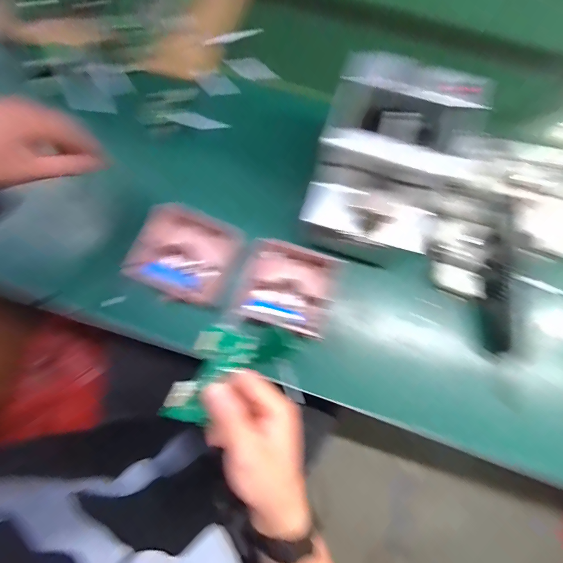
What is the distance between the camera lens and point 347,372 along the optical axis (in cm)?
48.3

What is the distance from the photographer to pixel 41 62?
0.47 m

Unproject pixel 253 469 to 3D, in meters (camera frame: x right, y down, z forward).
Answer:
(-0.024, 0.159, 0.254)

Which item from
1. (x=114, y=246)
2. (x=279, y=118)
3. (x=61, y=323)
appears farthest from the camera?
(x=61, y=323)

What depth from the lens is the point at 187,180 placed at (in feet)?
1.77

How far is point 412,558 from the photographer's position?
0.98 metres

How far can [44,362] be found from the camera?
100.3 cm

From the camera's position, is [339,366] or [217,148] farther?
[217,148]

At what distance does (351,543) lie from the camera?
706 mm

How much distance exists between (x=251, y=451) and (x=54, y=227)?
0.38 m

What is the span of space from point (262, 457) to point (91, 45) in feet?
2.02

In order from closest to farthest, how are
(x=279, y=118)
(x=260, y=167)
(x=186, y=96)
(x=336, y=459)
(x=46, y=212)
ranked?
(x=46, y=212) → (x=186, y=96) → (x=279, y=118) → (x=260, y=167) → (x=336, y=459)

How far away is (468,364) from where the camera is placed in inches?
16.69

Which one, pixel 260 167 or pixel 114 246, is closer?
pixel 114 246

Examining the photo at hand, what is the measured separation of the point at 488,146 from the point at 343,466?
78.5 centimetres

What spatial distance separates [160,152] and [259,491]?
0.44m

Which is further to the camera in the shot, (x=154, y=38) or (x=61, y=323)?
(x=61, y=323)

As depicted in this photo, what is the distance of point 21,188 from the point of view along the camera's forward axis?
0.32 meters

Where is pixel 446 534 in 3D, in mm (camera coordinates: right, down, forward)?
(538, 826, 978)

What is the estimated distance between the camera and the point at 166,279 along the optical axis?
40.4cm

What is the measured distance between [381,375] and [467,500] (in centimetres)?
92.2

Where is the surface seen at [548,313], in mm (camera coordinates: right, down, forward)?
(420, 50, 471)

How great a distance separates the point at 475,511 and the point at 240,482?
1.16m
